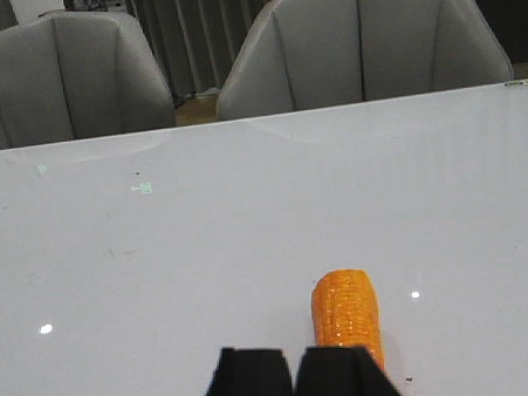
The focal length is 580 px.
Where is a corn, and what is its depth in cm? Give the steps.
Position in the image: (348, 312)
Opposite edges: (313, 325), (380, 317)
Size in the image = sqrt((380 - 313)^2 + (325 - 317)^2) = 67 px
Real size ≈ 4.1 cm
Distance = focal length * real size / size in the image = 580 * 4.1 / 67 = 35.5 cm
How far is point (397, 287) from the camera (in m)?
0.439
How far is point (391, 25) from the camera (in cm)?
95.5
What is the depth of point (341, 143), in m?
0.731
